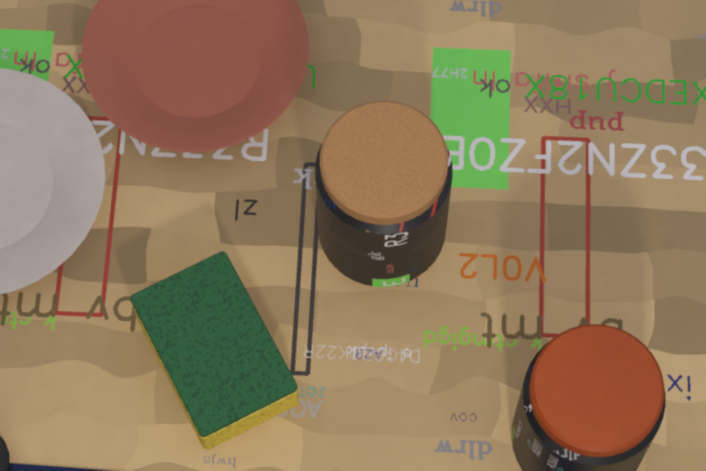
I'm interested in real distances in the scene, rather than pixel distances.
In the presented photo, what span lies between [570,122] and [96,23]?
0.35m

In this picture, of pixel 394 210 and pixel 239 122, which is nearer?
pixel 394 210

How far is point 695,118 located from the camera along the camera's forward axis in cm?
132.9

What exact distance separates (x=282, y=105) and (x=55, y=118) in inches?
6.34

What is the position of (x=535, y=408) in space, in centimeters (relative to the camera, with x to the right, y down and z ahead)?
(11.1, 10.5, 112.8)

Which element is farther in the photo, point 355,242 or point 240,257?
point 240,257

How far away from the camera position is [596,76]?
1341 millimetres

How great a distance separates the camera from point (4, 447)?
1229mm

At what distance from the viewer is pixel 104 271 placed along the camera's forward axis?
1286 millimetres

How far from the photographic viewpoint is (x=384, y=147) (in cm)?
118.6

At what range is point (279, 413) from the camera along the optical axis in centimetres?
124.3

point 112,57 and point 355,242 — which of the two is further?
point 112,57

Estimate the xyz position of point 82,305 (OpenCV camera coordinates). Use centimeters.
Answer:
(-18.5, 4.8, 127.7)

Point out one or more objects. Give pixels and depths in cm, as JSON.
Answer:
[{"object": "sponge", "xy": [215, 350], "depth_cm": 122.4}, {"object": "plate", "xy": [194, 68], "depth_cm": 134.0}]

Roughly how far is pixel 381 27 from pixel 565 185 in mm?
180

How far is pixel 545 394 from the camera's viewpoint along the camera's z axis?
44.45 inches

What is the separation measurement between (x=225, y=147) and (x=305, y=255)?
94 millimetres

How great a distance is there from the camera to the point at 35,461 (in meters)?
1.24
